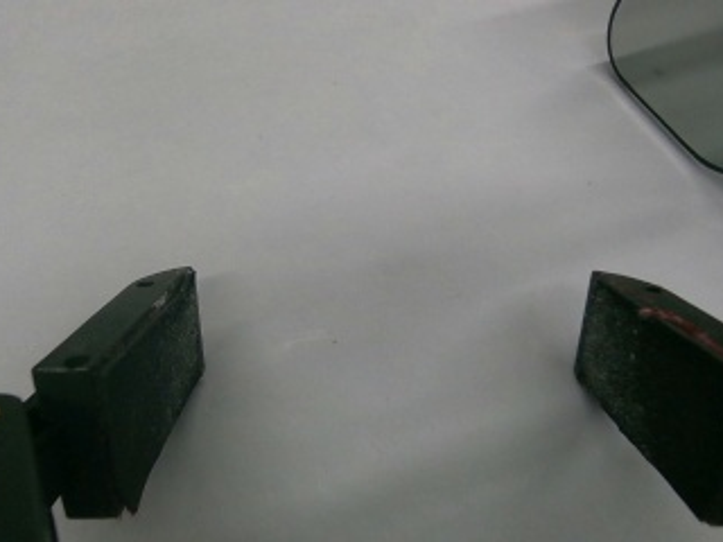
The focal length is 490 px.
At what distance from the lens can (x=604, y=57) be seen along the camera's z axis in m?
0.152

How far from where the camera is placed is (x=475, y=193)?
126mm

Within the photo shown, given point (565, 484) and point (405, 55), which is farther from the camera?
point (405, 55)

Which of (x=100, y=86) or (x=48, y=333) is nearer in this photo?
(x=48, y=333)

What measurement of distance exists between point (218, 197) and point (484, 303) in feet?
0.231

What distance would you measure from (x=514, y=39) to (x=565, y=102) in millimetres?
30

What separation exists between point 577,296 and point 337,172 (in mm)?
66

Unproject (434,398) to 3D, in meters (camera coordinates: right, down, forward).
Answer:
(0.015, 0.026, 0.101)

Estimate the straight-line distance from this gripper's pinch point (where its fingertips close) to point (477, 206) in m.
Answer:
0.036

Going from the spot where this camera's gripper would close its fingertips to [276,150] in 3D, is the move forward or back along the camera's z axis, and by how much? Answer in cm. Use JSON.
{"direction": "forward", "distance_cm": 1.8}

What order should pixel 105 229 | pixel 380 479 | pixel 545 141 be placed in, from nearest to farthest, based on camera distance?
pixel 380 479 < pixel 105 229 < pixel 545 141

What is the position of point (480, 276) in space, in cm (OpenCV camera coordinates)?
(2.7, 0.1, 11.5)

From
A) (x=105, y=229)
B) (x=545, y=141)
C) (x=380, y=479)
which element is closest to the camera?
(x=380, y=479)

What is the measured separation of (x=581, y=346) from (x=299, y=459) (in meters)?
0.060

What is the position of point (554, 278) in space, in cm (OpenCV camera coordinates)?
(4.5, 0.2, 11.5)

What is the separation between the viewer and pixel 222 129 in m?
0.135

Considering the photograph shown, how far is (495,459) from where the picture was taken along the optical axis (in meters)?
0.096

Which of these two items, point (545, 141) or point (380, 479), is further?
point (545, 141)

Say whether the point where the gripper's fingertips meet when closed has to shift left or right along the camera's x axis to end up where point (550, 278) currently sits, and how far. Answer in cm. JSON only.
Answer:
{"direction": "right", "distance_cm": 3.9}

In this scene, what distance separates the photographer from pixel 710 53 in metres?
0.152

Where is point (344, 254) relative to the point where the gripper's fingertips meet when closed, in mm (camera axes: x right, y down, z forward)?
(-9, -12, 3)

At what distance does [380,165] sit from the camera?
0.427 feet

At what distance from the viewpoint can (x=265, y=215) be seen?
4.78 inches

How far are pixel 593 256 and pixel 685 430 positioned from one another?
0.058 metres

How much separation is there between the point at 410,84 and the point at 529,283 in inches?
2.75

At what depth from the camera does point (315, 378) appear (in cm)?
10.3

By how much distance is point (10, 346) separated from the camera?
3.68 inches
